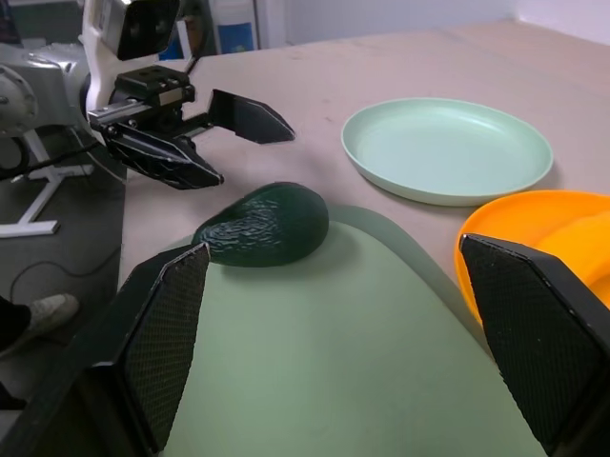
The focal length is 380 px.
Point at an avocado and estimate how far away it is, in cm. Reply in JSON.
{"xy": [276, 226], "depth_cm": 23.5}
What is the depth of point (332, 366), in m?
0.199
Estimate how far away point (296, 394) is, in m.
0.189
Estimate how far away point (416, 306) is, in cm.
22.4
